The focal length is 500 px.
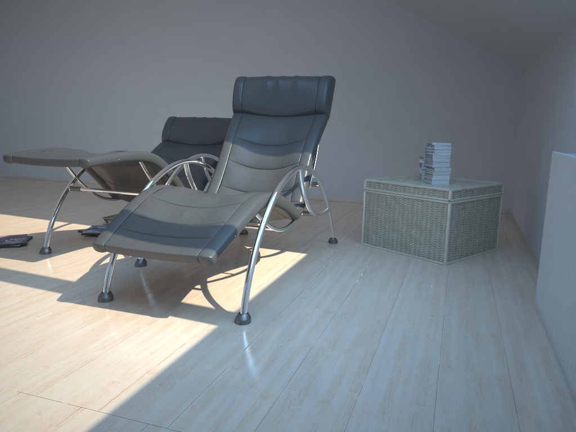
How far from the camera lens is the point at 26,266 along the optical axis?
10.1 ft

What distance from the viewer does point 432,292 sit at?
278 centimetres

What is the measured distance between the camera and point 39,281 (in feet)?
9.21

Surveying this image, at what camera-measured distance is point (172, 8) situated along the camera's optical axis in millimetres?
6334

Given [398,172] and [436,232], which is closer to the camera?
[436,232]

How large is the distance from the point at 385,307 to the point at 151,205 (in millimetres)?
1299

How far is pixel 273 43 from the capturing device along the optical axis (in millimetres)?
5984

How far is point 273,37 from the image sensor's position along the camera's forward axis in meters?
5.97

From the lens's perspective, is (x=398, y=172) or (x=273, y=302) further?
(x=398, y=172)

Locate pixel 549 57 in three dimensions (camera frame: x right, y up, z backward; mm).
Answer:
(1912, 1159, -3651)

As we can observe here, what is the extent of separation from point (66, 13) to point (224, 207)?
19.3 feet

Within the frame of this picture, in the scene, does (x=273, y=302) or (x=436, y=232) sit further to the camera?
(x=436, y=232)

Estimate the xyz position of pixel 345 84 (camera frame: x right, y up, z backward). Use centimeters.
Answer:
(67, 152, -578)

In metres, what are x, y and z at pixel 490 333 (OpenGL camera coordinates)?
(0.91, -0.53, -2.24)

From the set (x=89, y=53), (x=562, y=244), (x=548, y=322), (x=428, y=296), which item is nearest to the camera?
(x=562, y=244)

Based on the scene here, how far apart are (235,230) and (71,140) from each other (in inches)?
229

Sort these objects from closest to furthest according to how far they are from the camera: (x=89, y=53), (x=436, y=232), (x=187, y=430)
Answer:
(x=187, y=430) → (x=436, y=232) → (x=89, y=53)

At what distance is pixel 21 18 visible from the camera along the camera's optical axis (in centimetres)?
712

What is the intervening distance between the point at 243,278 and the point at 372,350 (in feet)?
3.66

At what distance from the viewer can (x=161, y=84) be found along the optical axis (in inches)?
258

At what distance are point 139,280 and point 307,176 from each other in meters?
1.22

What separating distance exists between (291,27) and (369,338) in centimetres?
464

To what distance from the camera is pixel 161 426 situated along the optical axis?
59.0 inches
